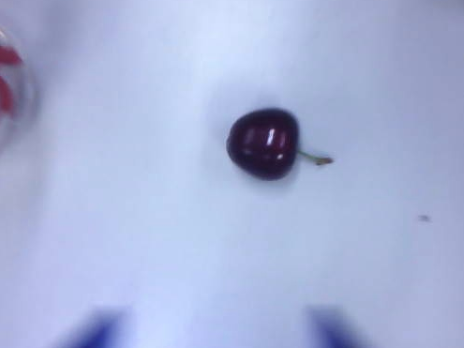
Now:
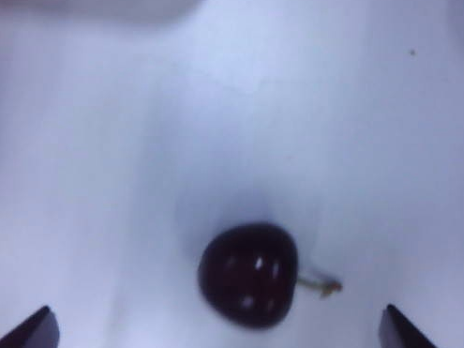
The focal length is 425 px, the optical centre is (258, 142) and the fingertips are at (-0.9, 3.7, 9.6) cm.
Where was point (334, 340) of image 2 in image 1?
[327, 200]
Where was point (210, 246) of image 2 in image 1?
[235, 124]
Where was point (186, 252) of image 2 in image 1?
[217, 133]
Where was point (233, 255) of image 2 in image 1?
[253, 127]
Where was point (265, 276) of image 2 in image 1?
[276, 140]
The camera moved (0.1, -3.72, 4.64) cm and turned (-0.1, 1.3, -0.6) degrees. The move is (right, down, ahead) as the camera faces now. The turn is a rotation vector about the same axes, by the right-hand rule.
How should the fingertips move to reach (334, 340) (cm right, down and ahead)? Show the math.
Same point in image 1: (327, 200)
Lens distortion: small
With the camera's turn undone = (327, 200) rotated by (0.1, -1.3, 0.6) degrees = (317, 200)
Disparity in y = 200 - 340 = -140 px
Pixels from centre = 200 - 142 = 58 px
Depth = (focal length · move down - pixels from centre · move ahead) / disparity = (425 · (-3.72) - 58 · 4.64) / (-140) = (-1581 - 269.12) / (-140) = -1850.12 / (-140) = 13.2 cm
Right of the camera = (x - centre x) · depth / focal length = (334 - 258) · 13.2 / 425 = 2.4 cm
Down from the camera = (y - centre y) · depth / focal length = (340 - 142) · 13.2 / 425 = 6.1 cm
From the fingertips = (right, down, depth) - fingertips = (2.4, 6.1, 13.2) - (-0.9, 3.7, 9.6) = (3.3, 2.4, 3.6) cm
Between the fingers? no
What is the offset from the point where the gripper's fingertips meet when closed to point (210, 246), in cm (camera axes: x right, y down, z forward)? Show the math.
Same point in image 1: (235, 124)
Lens distortion: small
With the camera's turn undone = (235, 124) rotated by (0.1, -1.3, 0.6) degrees = (226, 123)
Disparity in y = 123 - 246 = -123 px
Pixels from centre = 123 - 142 = -19 px
Depth = (focal length · move down - pixels from centre · move ahead) / disparity = (425 · (-3.72) - (-19) · 4.64) / (-123) = (-1581 - (-88.16)) / (-123) = -1492.84 / (-123) = 12.1 cm
Right of the camera = (x - centre x) · depth / focal length = (210 - 258) · 12.1 / 425 = -1.4 cm
Down from the camera = (y - centre y) · depth / focal length = (246 - 142) · 12.1 / 425 = 3.0 cm
From the fingertips = (right, down, depth) - fingertips = (-1.4, 3.0, 12.1) - (-0.9, 3.7, 9.6) = (-0.5, -0.7, 2.5) cm
Between the fingers? no
